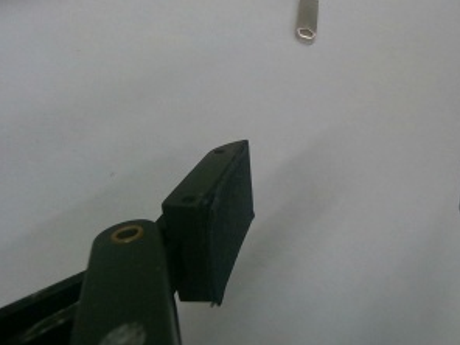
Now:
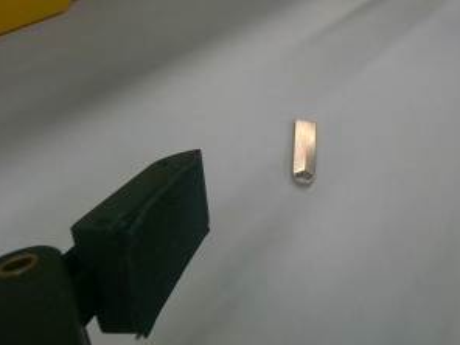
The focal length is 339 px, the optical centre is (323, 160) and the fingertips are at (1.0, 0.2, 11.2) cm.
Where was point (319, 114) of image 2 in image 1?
out of view
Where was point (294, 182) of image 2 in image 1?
[297, 38]
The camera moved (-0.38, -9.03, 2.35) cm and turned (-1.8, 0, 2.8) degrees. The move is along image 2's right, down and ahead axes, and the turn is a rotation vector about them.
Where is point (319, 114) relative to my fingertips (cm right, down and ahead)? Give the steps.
In image 1: out of view, so can't triangulate
Estimated depth ~ 20.2 cm
Right of the camera = (x - centre x) * depth / focal length = (319 - 323) * 20.2 / 339 = -0.2 cm
Down from the camera = (y - centre y) * depth / focal length = (114 - 160) * 20.2 / 339 = -2.7 cm
From the fingertips = (right, down, depth) - fingertips = (-0.2, -2.7, 20.2) - (1.0, 0.2, 11.2) = (-1.2, -2.9, 9.0) cm
Would closing now pinch that exact spot? no
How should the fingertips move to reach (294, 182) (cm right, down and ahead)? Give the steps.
In image 1: (297, 38)
Lens distortion: small
Corrected for the turn = (297, 38) rotated by (1.8, 0, -2.8) degrees = (290, 27)
Shift in y = 27 - 182 = -155 px
Pixels from centre = 27 - 160 = -133 px
Depth = (focal length * move down - pixels from centre * move ahead) / shift = (339 * (-9.03) - (-133) * 2.35) / (-155) = (-3061.17 - (-312.55)) / (-155) = -2748.62 / (-155) = 17.7 cm
Right of the camera = (x - centre x) * depth / focal length = (294 - 323) * 17.7 / 339 = -1.5 cm
Down from the camera = (y - centre y) * depth / focal length = (182 - 160) * 17.7 / 339 = 1.1 cm
From the fingertips = (right, down, depth) - fingertips = (-1.5, 1.1, 17.7) - (1.0, 0.2, 11.2) = (-2.5, 0.9, 6.5) cm
Would closing now pinch that exact spot? no
